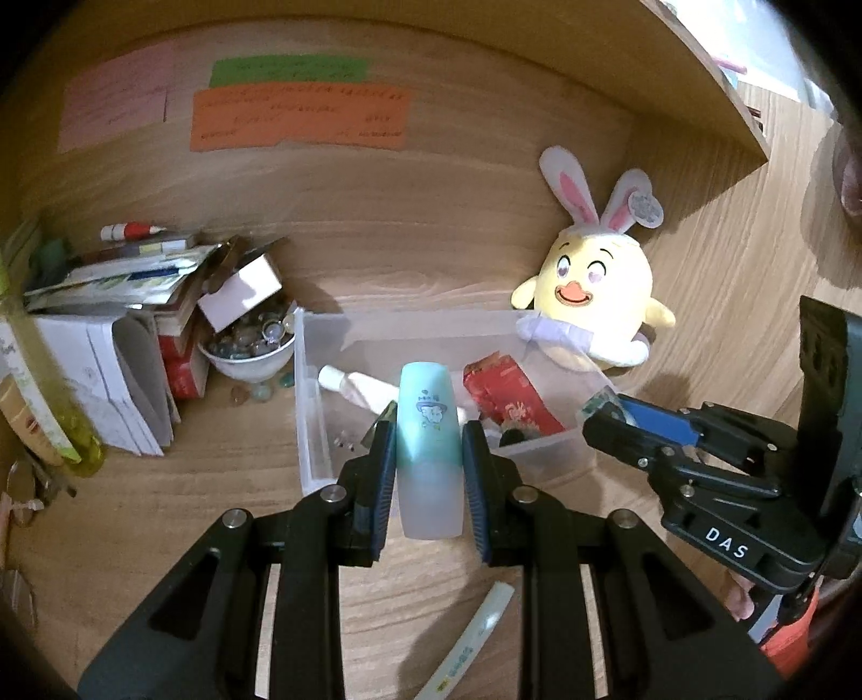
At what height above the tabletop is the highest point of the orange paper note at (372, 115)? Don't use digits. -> twenty-seven centimetres
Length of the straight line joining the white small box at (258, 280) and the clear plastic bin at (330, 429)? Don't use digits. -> fourteen centimetres
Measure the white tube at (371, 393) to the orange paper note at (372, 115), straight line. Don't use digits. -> twenty-six centimetres
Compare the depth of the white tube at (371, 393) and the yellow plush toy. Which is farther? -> the yellow plush toy
